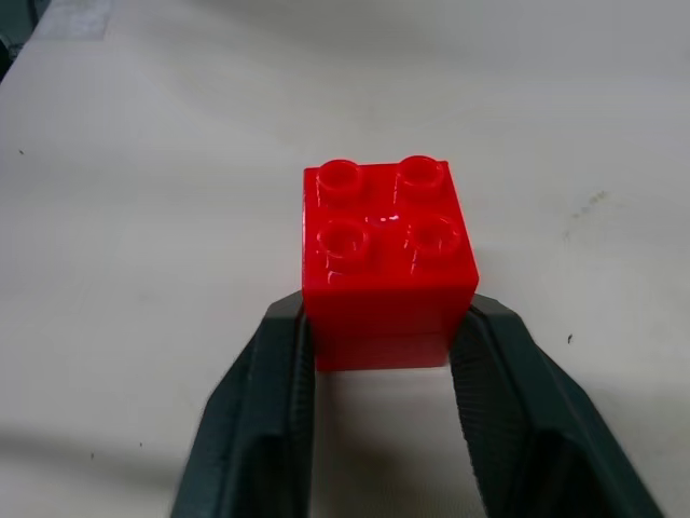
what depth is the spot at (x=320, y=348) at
8.8cm.
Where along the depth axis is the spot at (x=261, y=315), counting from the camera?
10.1cm.
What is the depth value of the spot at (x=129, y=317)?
10.4cm.
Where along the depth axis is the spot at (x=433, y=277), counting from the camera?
7.4cm.
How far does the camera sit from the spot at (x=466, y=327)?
8.1cm.
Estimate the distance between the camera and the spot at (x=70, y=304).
10.7cm.
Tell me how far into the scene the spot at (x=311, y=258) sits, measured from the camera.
7.8cm.
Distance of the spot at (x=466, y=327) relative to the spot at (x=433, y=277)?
1.4cm.
